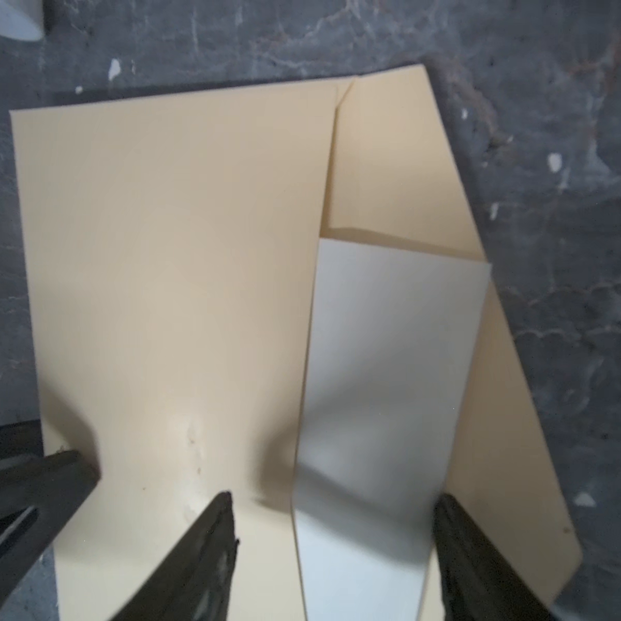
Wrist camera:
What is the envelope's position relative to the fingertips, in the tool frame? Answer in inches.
1.7 to the left, 2.7 up, 1.8 forward
